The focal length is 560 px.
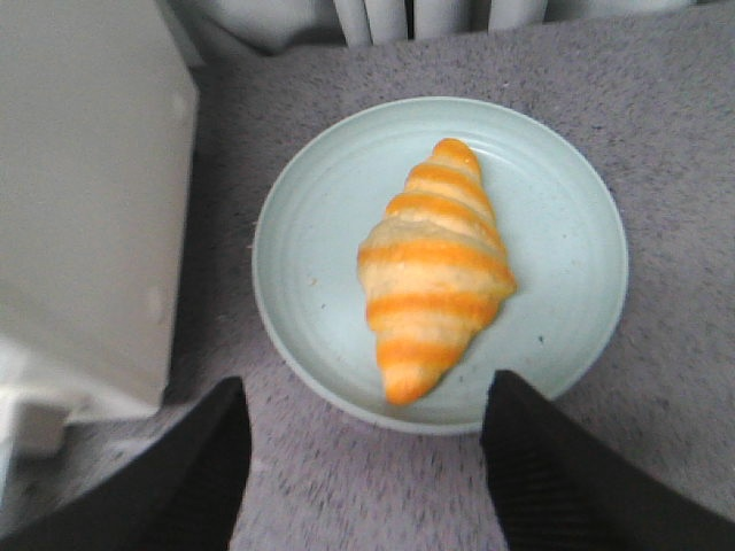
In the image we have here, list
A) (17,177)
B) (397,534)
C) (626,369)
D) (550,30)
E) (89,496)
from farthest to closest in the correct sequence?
(550,30), (626,369), (397,534), (17,177), (89,496)

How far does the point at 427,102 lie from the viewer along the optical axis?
1.158 ft

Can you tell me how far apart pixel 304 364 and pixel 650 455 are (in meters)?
0.17

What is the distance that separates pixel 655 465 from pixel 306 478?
6.64 inches

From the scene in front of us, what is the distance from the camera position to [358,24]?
0.41 meters

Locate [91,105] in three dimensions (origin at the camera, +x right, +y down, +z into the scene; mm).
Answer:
(-115, -65, 231)

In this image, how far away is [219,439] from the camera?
0.09 m

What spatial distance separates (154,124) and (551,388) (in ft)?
0.79

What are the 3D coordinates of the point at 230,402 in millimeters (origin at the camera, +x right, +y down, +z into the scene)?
(-25, 24, 99)

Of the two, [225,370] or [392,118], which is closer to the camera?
[225,370]

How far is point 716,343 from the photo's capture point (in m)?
0.29

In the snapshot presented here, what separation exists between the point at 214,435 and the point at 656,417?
0.841 feet

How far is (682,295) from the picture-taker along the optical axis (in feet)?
1.01

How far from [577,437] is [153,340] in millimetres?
225

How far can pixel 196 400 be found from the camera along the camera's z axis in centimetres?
30.4

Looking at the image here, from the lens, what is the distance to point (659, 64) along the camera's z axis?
38.1 cm

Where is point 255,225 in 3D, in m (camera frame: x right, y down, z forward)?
(-0.072, -0.024, 0.349)

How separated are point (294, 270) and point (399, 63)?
0.586 feet

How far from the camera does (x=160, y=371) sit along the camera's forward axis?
27.1 cm

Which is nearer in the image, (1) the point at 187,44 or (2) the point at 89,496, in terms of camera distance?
(2) the point at 89,496

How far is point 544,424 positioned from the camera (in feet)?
0.30

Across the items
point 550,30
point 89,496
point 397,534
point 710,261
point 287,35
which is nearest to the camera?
point 89,496

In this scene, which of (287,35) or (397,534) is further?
(287,35)
